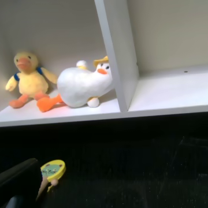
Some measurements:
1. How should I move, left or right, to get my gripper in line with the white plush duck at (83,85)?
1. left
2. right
1
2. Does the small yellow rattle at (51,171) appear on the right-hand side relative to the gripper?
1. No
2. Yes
1
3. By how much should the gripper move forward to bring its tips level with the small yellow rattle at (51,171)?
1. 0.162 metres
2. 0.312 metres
1
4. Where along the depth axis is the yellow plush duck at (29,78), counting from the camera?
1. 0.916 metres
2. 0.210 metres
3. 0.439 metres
3
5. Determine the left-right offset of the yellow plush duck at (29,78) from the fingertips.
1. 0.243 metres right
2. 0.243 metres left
2
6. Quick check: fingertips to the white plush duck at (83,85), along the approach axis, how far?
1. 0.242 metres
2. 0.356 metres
1
